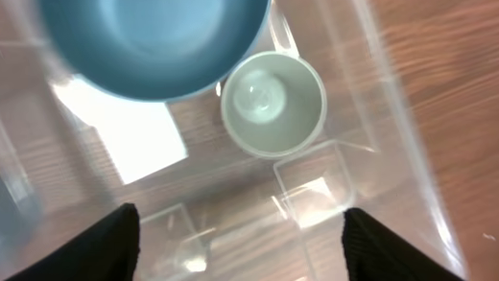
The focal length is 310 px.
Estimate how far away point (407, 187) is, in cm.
33.3
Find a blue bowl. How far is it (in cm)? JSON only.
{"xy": [154, 1], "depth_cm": 28.5}
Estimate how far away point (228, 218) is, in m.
0.33
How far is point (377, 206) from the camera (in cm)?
33.3
